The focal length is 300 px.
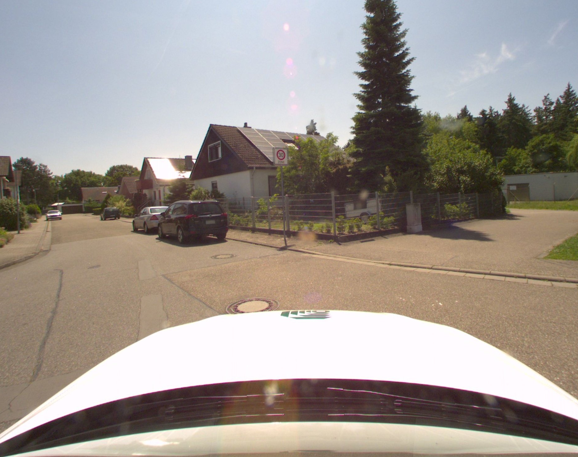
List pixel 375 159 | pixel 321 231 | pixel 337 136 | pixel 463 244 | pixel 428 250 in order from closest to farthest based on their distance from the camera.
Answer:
pixel 428 250, pixel 463 244, pixel 321 231, pixel 375 159, pixel 337 136

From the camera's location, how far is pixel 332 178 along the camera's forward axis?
1788cm

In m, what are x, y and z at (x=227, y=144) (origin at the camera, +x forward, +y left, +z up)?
(20.70, 4.28, 5.86)

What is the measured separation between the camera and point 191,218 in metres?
11.1

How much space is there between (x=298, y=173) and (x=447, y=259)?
13.2m

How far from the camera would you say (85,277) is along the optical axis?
23.3 ft

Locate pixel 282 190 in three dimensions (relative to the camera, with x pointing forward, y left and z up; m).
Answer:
(19.42, 0.40, 2.50)

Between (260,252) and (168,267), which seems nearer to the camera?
(168,267)

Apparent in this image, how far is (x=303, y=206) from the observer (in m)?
19.0

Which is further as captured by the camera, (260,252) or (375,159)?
(375,159)

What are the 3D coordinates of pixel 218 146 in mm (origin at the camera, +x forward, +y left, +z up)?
(22711, 5413, 6252)

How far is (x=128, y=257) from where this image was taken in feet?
30.5

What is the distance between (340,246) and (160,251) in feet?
19.4

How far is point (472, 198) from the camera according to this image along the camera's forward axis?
1904 cm

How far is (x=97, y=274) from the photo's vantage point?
7.23m

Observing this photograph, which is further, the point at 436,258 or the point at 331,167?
the point at 331,167

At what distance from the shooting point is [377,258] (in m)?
7.27

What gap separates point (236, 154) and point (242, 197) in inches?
114

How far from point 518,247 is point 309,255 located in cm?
557

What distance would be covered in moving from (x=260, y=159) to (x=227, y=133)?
4142mm

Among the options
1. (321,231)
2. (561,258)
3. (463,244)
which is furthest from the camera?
(321,231)

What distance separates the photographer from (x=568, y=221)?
14.2m

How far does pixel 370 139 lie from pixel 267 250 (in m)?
9.34
